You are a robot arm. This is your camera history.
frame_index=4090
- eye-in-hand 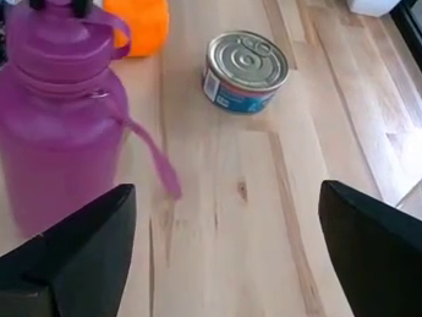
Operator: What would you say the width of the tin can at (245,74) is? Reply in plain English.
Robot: 81 mm
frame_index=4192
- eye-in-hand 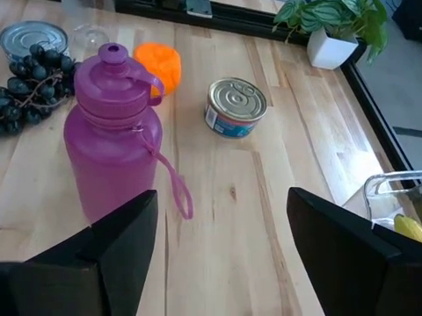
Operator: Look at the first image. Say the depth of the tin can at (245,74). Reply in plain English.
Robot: The camera is 392 mm from the tin can at (245,74).
